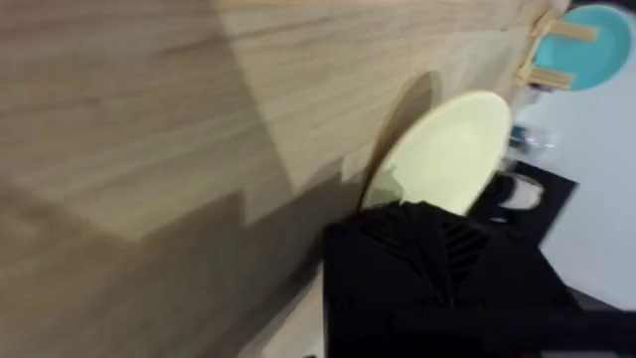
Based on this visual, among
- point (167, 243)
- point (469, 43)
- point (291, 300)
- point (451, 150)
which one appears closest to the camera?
point (167, 243)

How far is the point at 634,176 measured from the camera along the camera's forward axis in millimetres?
2020

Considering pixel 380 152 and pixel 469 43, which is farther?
pixel 469 43

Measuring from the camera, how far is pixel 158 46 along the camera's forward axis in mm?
63

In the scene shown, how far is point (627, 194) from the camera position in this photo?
206.1cm

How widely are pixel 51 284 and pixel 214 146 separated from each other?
0.04 m

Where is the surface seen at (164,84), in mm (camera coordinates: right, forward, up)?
(-28, 67, 18)

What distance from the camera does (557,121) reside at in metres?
2.30

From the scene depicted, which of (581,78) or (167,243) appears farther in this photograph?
(581,78)

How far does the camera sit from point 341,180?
0.15 meters

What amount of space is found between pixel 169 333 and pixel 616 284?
2874mm

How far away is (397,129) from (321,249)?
69 millimetres

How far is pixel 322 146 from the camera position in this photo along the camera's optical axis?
0.13 metres

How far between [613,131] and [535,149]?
0.42 meters

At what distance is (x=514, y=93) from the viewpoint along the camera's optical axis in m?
0.65

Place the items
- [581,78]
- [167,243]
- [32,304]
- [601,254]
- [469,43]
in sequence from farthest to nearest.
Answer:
[601,254] > [581,78] > [469,43] > [167,243] > [32,304]

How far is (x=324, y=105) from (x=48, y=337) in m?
0.09

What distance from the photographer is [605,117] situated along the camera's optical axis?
2.09 m

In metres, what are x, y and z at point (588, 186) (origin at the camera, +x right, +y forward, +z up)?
(1.675, 2.213, -0.023)

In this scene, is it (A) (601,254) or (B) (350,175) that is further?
(A) (601,254)

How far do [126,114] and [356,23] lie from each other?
0.08 m

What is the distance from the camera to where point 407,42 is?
0.507ft

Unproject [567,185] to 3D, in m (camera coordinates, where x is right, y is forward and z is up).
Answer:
(1.609, 2.302, -0.018)
